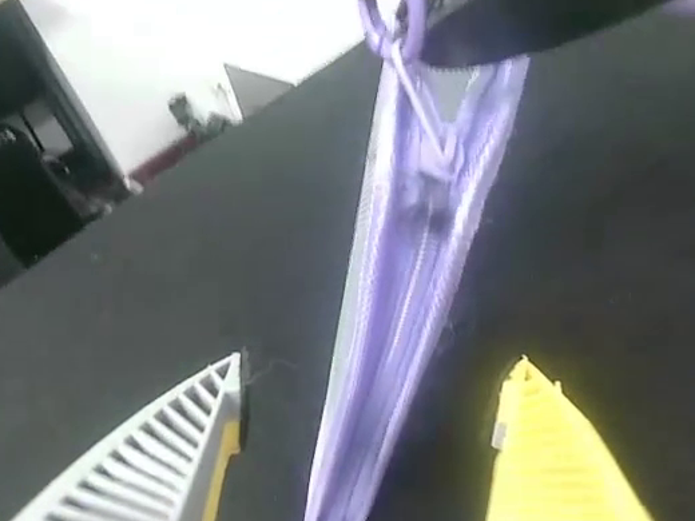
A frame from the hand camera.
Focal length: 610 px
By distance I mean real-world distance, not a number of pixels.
Prompt: distance between pixel (687, 346) and pixel (95, 166)? Reply in plain English.
Response: The estimated distance from pixel (95, 166) to pixel (687, 346) is 175.1cm.

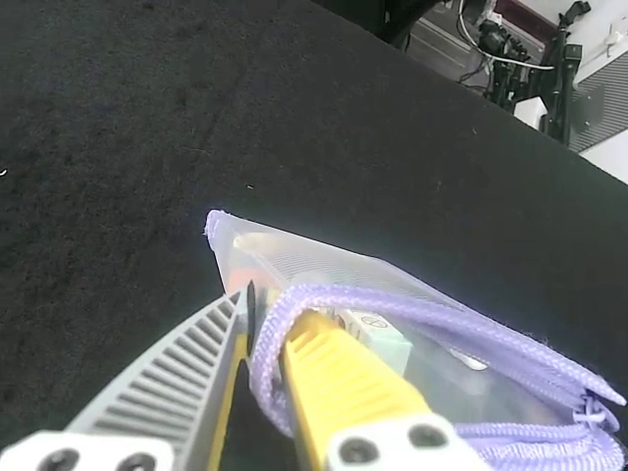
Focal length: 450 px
Prompt: distance between pixel (598, 308) and pixel (234, 126)? Reply in plain English.
Response: The estimated distance from pixel (234, 126) to pixel (598, 308) is 32.2cm.

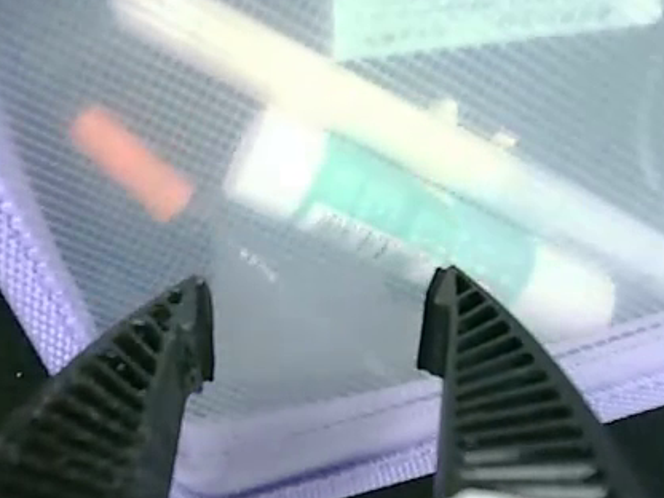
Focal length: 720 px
Prompt: distance between pixel (117, 75) and pixel (318, 58)? Reply in plain English.
Response: The estimated distance from pixel (318, 58) to pixel (117, 75) is 4.0cm.

